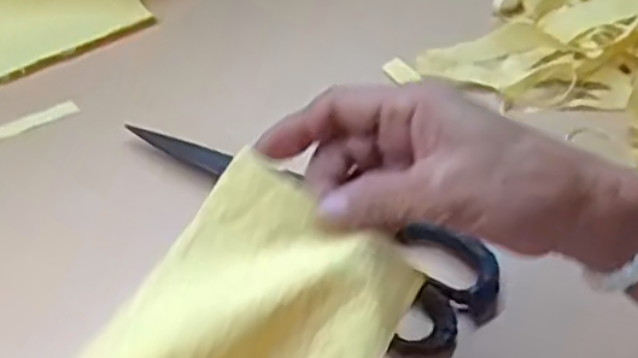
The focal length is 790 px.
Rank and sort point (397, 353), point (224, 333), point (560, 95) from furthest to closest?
1. point (560, 95)
2. point (397, 353)
3. point (224, 333)

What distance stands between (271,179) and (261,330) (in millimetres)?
61

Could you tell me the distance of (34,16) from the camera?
564 mm

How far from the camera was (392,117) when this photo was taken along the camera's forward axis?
314 mm

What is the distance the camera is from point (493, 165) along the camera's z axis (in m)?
0.288

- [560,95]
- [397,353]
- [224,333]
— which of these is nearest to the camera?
[224,333]

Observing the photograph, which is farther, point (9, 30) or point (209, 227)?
point (9, 30)

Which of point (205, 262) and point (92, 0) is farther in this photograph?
point (92, 0)

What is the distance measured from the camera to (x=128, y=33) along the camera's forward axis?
0.544 m

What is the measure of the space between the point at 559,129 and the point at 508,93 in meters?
0.039

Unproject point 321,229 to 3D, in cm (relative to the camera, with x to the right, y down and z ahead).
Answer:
(0.1, 2.0, 31.4)

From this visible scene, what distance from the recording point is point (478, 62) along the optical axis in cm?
53.0

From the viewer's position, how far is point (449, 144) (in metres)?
0.300

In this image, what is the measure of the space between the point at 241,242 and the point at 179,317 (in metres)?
0.040

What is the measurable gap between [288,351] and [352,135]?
3.58 inches

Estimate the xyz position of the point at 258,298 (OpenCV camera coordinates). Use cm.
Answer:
(-2.3, 4.5, 29.5)

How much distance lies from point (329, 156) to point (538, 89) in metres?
0.237

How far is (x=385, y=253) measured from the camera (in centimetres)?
31.3

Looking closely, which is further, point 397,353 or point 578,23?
point 578,23

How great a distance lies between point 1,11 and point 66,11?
0.045 m

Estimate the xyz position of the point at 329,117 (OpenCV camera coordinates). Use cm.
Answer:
(0.4, -2.5, 32.0)

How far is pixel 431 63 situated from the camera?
0.515 metres

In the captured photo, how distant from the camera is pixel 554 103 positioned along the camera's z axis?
1.692 ft
